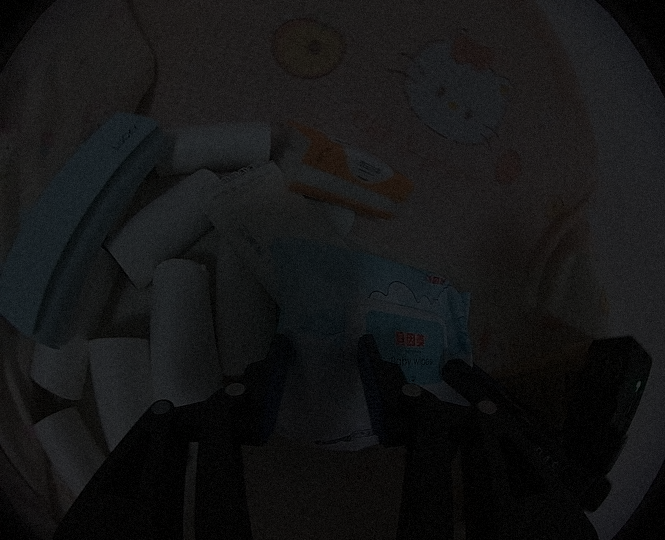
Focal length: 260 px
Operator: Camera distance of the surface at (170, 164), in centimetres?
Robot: approximately 16.2 cm
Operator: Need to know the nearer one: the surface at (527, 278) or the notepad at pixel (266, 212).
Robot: the notepad at pixel (266, 212)
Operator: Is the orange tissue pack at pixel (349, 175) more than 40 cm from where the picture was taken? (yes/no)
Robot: no
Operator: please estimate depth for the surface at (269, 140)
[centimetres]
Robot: approximately 18.6 cm
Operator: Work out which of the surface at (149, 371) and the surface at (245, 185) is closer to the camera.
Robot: the surface at (149, 371)
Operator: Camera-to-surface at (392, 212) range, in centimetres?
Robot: approximately 22.5 cm
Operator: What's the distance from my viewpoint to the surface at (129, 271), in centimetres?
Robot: approximately 12.3 cm
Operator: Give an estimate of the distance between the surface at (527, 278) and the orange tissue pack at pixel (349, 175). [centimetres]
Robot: approximately 50.3 cm
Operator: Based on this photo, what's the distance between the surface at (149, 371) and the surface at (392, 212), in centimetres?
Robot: approximately 22.9 cm
